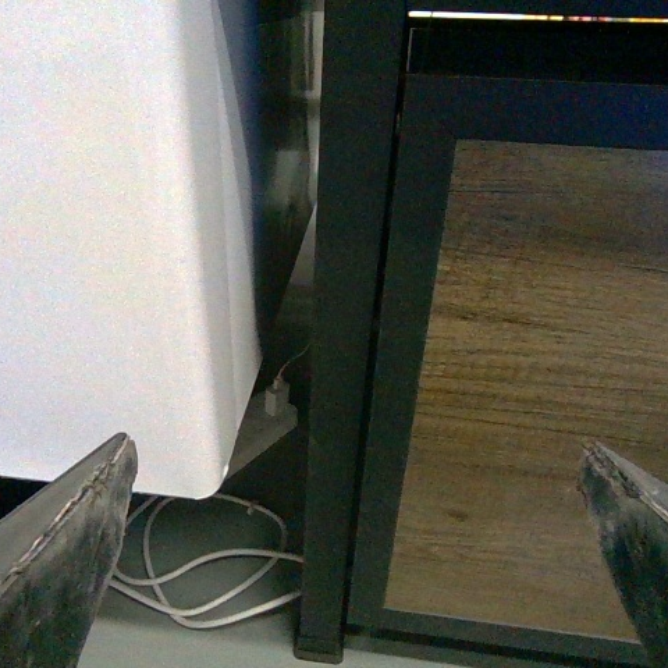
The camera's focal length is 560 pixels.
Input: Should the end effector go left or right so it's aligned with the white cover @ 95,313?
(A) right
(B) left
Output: B
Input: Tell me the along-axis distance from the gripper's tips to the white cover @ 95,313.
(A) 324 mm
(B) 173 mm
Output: B
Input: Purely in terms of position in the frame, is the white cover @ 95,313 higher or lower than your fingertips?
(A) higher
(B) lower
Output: A
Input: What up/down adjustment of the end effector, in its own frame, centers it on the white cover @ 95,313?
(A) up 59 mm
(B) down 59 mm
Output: B
